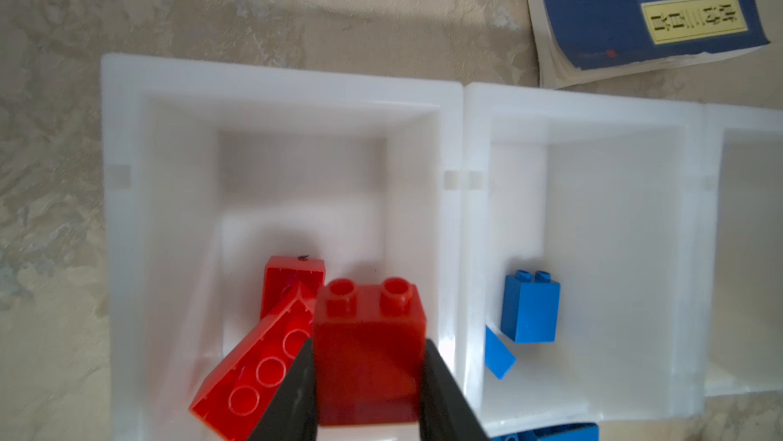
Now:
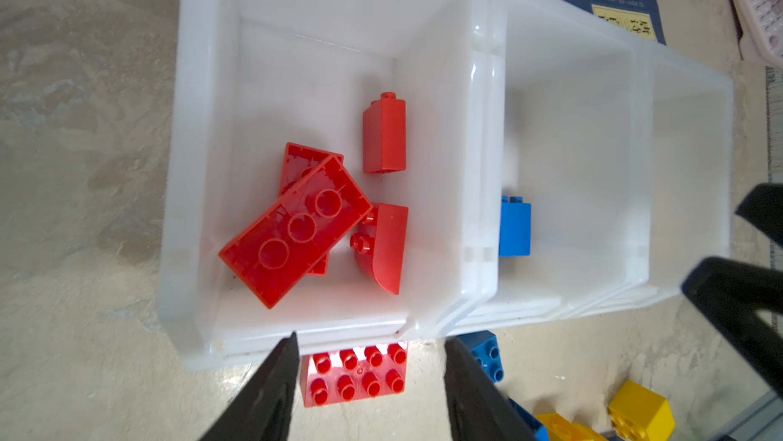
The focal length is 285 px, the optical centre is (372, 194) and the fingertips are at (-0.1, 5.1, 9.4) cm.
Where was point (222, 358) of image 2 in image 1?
out of view
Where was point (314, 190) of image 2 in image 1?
[281, 331]
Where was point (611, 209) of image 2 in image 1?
[651, 315]
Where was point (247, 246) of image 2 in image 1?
[216, 397]
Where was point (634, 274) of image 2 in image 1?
[681, 407]
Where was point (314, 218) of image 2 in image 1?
[283, 360]
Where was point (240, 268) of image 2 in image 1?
[209, 419]
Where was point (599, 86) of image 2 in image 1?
[637, 155]
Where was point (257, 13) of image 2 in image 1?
[231, 125]
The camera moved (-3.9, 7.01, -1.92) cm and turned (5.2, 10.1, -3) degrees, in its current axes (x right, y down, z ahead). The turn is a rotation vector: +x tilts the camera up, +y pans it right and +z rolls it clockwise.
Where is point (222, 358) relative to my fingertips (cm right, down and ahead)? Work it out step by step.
In image 1: out of view, so can't triangulate
Estimated depth ≈ 12.6 cm
Right of the camera ≈ -6.7 cm
Down from the camera ≈ 6.8 cm
From the fingertips = (right, down, depth) - fingertips = (-6.7, 6.8, 12.6) - (-0.1, 5.1, 9.4) = (-6.6, 1.7, 3.2) cm
Between the fingers? no
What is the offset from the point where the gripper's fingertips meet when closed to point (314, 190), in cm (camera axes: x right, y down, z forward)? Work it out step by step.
In image 1: (281, 331)
Lens distortion: small
With the camera's turn undone = (281, 331) rotated by (-5.2, -10.1, 3) degrees = (206, 370)
Shift in y = 370 - 190 = 180 px
Pixels from centre = 370 - 194 = 176 px
Depth = (focal length · move down - pixels from centre · move ahead) / shift = (285 · 7.01 - 176 · (-1.92)) / 180 = (1997.85 - (-337.92)) / 180 = 2335.77 / 180 = 13.0 cm
Right of the camera = (x - centre x) · depth / focal length = (314 - 372) · 13.0 / 285 = -2.6 cm
Down from the camera = (y - centre y) · depth / focal length = (190 - 194) · 13.0 / 285 = -0.2 cm
From the fingertips = (right, down, depth) - fingertips = (-2.6, -0.2, 13.0) - (-0.1, 5.1, 9.4) = (-2.5, -5.3, 3.6) cm
Between the fingers? no
